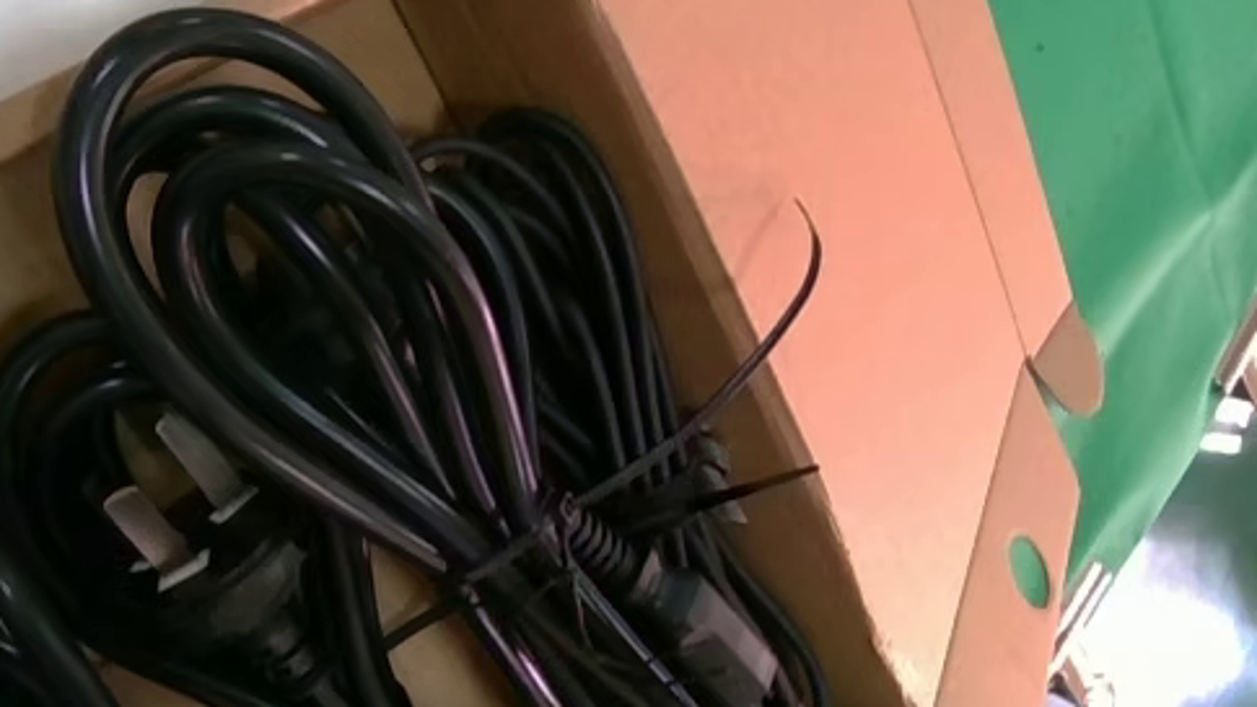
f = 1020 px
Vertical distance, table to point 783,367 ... 5.3 cm.
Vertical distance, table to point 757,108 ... 3.9 cm.
